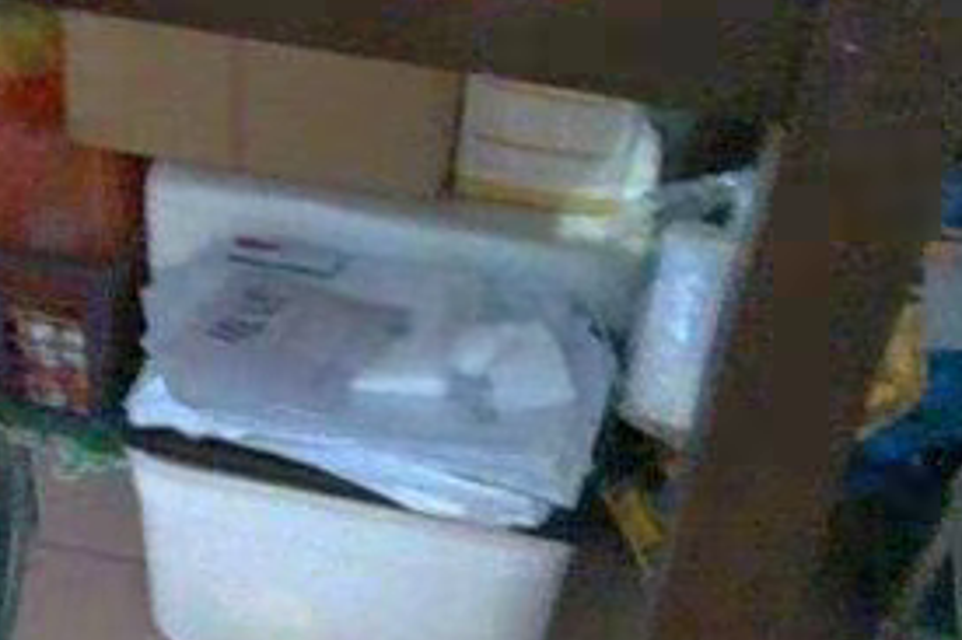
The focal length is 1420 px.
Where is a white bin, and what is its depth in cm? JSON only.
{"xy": [292, 582], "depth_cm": 97.5}
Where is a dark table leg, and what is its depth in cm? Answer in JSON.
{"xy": [897, 57], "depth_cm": 47.8}
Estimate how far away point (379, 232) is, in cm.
104.1
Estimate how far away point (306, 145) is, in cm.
104.9
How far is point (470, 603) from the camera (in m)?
0.941
